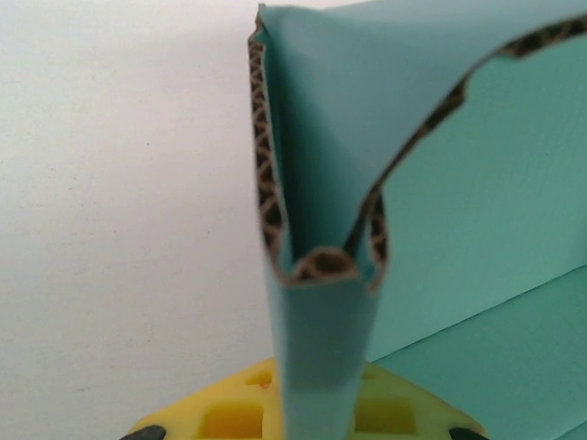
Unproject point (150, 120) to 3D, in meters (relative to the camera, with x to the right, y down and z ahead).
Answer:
(-0.058, -0.041, 0.174)

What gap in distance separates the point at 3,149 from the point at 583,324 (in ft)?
0.719

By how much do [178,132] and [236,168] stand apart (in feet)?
0.093

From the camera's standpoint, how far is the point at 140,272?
0.151 metres

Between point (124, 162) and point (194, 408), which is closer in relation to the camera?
point (194, 408)

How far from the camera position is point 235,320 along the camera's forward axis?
150 millimetres

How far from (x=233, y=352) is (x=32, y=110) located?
0.123m

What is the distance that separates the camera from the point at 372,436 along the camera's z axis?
63 mm

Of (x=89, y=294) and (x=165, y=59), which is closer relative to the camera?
(x=89, y=294)

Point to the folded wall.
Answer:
(318, 182)

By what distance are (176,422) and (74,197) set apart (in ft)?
0.383

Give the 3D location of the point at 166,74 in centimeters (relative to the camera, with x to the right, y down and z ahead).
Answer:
(-5.4, -6.2, 18.3)

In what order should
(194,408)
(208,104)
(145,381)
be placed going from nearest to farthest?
(194,408), (145,381), (208,104)

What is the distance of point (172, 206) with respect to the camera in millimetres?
162

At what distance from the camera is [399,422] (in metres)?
0.073

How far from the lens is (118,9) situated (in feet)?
0.629

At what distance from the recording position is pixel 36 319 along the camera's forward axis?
0.141 m

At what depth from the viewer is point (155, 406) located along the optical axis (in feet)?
0.449
